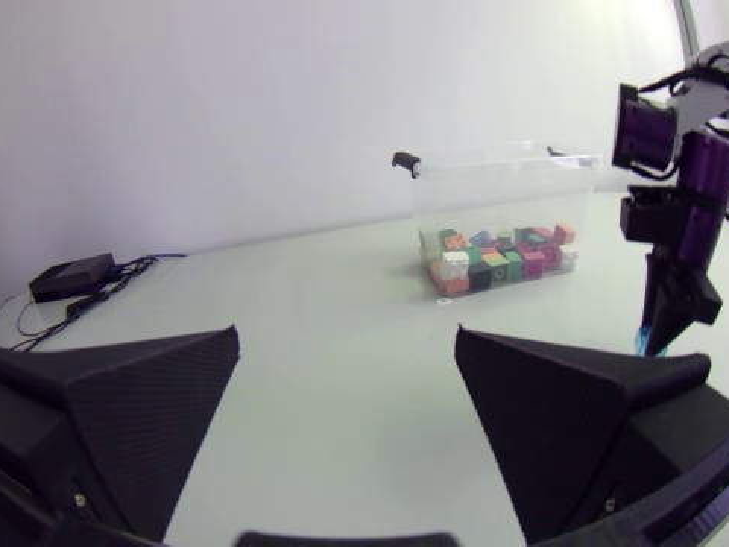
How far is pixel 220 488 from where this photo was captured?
22.2 cm

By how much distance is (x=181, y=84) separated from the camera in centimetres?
58.6

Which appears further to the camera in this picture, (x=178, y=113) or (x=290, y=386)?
(x=178, y=113)

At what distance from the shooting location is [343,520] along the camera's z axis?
19.8 centimetres

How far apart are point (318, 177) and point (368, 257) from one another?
9.66 inches

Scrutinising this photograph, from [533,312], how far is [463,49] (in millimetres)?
623

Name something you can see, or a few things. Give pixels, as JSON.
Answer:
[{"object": "clear plastic box container", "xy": [497, 192]}]

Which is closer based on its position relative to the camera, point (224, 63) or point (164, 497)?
point (164, 497)

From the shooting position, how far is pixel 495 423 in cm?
8.3

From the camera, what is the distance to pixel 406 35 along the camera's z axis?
24.60 inches

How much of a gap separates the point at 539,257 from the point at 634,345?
0.191 m

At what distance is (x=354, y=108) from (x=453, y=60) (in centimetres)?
26.5

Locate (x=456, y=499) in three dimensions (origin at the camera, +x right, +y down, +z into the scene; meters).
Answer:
(0.067, 0.162, 0.202)

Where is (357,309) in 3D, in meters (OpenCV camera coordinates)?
(-0.009, 0.048, 0.457)

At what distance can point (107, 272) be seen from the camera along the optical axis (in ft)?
2.096

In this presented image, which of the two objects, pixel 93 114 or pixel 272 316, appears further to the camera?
pixel 93 114

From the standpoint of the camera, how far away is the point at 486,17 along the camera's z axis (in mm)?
623

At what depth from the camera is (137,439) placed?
53mm
